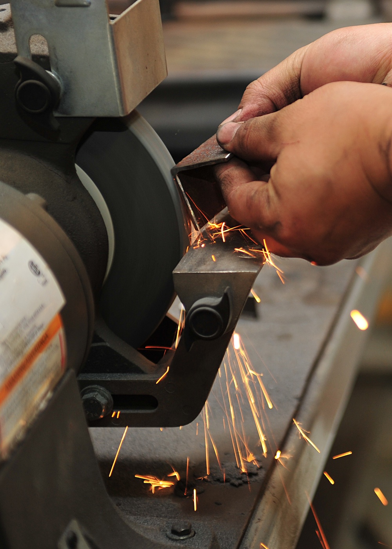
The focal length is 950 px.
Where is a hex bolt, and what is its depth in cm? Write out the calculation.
Location: (96, 402)
Edges: (93, 385), (100, 419)
Span in pixels = √((100 − 93)² + (419 − 385)²) = 35 px
True span ≈ 2.2 cm
Distance from the camera = focal length × true span ÷ span in pixels = 950 × 2.2 ÷ 35 = 59.7 cm
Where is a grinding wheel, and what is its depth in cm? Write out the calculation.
Location: (134, 221)
Edges: (124, 119), (145, 338)
Span in pixels = √((145 − 124)² + (338 − 119)²) = 220 px
True span ≈ 14.7 cm
Distance from the camera = focal length × true span ÷ span in pixels = 950 × 14.7 ÷ 220 = 63.5 cm
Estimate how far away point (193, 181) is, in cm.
61.8
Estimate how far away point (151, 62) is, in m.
0.600
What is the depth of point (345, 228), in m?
0.541
